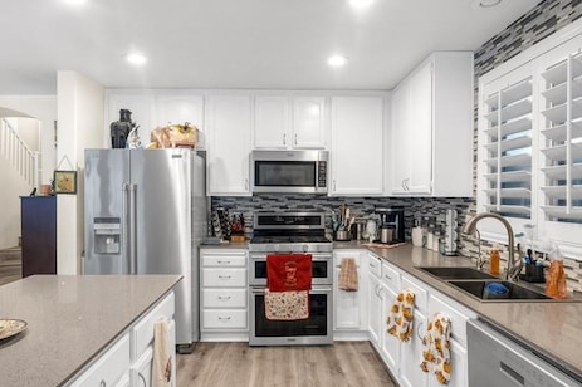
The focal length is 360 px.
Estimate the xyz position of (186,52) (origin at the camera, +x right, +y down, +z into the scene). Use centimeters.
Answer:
(-77, -105, 271)

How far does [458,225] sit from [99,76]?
3322 millimetres

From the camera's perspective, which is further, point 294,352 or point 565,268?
point 294,352

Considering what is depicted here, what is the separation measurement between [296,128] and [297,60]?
0.88 meters

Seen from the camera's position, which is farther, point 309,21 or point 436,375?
point 309,21

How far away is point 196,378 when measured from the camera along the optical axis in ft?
8.79

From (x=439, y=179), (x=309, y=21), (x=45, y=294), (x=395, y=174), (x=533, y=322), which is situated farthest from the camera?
(x=395, y=174)

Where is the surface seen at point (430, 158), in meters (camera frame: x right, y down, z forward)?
(1.06, -0.26, 2.77)

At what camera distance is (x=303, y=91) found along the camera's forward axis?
12.1 feet

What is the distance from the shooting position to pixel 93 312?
1.44 m

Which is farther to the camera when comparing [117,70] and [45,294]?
[117,70]

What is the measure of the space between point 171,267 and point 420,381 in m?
2.08

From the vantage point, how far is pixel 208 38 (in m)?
2.46

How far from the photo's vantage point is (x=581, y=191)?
170 centimetres

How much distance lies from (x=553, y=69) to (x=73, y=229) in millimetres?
3594

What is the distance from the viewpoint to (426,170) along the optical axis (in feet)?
9.29

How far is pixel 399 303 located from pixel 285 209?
1.84 meters

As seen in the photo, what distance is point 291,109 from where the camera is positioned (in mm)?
3677

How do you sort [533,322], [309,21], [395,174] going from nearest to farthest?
[533,322] < [309,21] < [395,174]

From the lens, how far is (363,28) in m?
2.31

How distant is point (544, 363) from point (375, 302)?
2061mm

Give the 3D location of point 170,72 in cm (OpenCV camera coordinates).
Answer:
(-104, -105, 316)

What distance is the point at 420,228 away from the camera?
344 cm
